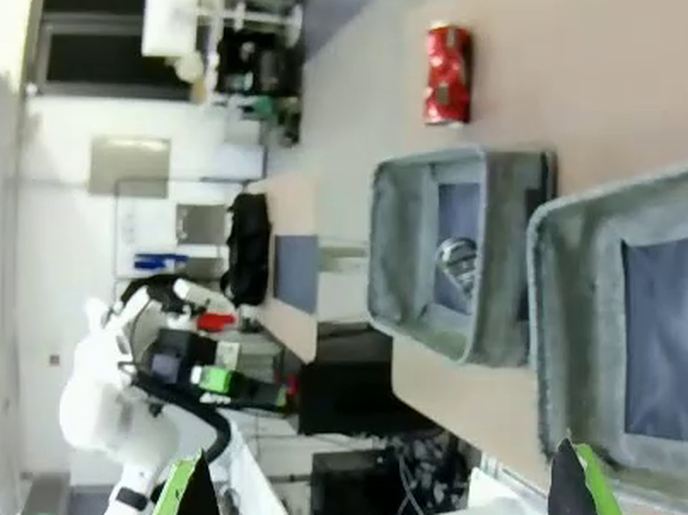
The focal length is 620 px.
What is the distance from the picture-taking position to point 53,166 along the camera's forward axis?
5542mm

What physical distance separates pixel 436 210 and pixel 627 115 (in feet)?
1.196

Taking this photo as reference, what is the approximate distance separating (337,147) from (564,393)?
3.704m

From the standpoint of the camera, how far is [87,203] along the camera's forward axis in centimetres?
574.7

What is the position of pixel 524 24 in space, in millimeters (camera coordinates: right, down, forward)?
(201, -262, 644)

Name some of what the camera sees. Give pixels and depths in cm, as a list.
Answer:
- red can [448,70]: 75.0 cm

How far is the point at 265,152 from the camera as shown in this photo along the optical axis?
20.179ft

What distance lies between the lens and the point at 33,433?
5.750 m

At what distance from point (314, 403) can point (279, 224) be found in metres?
0.744

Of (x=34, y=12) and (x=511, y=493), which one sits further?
(x=34, y=12)

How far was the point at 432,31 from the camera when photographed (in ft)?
2.470

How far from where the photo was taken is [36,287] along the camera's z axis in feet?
18.706

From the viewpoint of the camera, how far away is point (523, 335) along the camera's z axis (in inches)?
23.39

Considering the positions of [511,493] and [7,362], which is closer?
[511,493]

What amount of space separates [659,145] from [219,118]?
5752 millimetres

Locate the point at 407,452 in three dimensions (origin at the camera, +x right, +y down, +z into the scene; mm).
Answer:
(297, 910, 2799)

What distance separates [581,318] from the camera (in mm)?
504

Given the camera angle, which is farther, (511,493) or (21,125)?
(21,125)
